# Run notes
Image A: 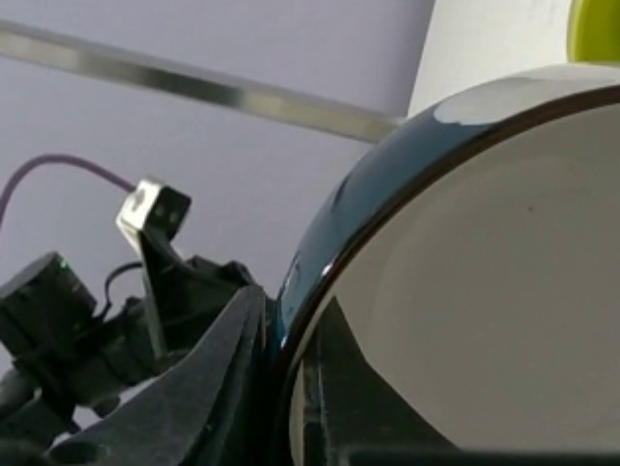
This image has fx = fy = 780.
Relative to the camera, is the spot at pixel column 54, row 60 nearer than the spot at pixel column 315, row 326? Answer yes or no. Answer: no
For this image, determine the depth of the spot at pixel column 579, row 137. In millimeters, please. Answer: about 136 mm
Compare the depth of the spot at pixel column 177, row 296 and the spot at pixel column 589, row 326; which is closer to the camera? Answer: the spot at pixel column 589, row 326
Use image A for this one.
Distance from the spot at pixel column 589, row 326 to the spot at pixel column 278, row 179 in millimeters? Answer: about 774 mm
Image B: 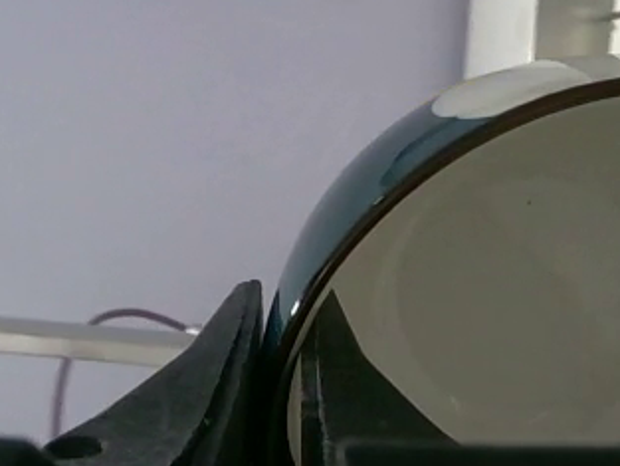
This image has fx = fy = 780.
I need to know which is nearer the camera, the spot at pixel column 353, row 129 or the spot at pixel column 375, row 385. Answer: the spot at pixel column 375, row 385
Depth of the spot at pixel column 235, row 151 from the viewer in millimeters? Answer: about 944 mm
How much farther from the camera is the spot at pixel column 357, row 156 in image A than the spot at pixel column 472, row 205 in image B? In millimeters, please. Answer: 778 mm
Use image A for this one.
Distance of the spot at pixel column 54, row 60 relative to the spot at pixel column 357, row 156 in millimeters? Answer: about 671 mm
